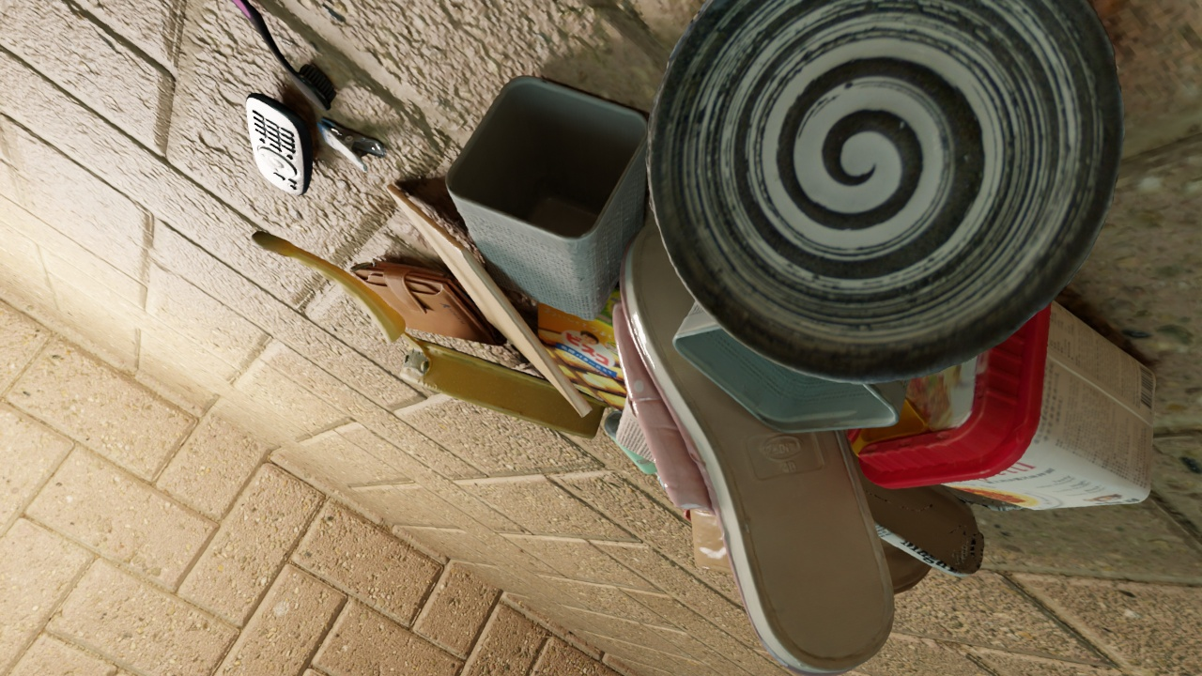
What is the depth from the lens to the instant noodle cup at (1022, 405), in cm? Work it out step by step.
Opposite edges: (854, 440), (1152, 440)
Actual span across the view ≈ 15.8 cm
Span in pixels = 1152 - 854 = 298 px
Focal length ≈ 860 px
Distance = focal length * actual span / span in pixels = 860 * 15.8 / 298 = 45.6 cm
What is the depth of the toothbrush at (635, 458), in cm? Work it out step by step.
Opposite edges: (608, 410), (649, 475)
Actual span across the view ≈ 7.8 cm
Span in pixels = sqrt((649 - 608)^2 + (475 - 410)^2) = 77 px
Distance = focal length * actual span / span in pixels = 860 * 7.8 / 77 = 87.1 cm
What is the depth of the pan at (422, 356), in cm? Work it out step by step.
Opposite edges: (252, 239), (600, 424)
Actual span across the view ≈ 34.6 cm
Span in pixels = sqrt((600 - 252)^2 + (424 - 239)^2) = 394 px
Distance = focal length * actual span / span in pixels = 860 * 34.6 / 394 = 75.5 cm
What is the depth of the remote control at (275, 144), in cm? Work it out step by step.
Opposite edges: (272, 98), (288, 193)
Actual span across the view ≈ 7.7 cm
Span in pixels = sqrt((288 - 272)^2 + (193 - 98)^2) = 96 px
Distance = focal length * actual span / span in pixels = 860 * 7.7 / 96 = 69.0 cm
